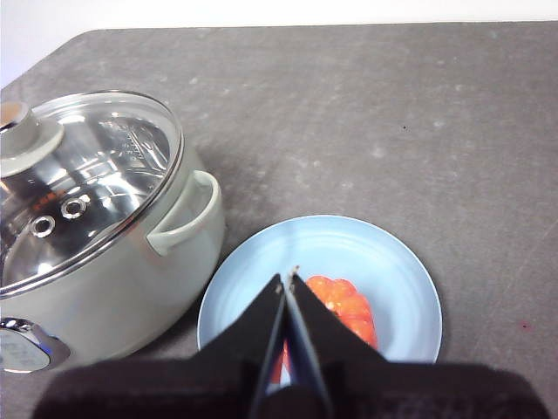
(1) Quick one: depth of the surface at [493, 309]?
Solution: I'd estimate 12.7 inches.
(2) How far away does the pumpkin at [344, 305] sit from the point where this was shot?
Solution: That's 11.3 inches.
(3) What is the distance between the camera and the surface at [447, 238]?
Solution: Depth: 14.8 inches.
(4) Which is closest to the camera between the surface at [413, 187] and the surface at [293, 137]?
Solution: Looks like the surface at [413, 187].
(5) Determine the distance from the surface at [413, 187] to the pumpkin at [344, 305].
Solution: I'd say 7.6 inches.
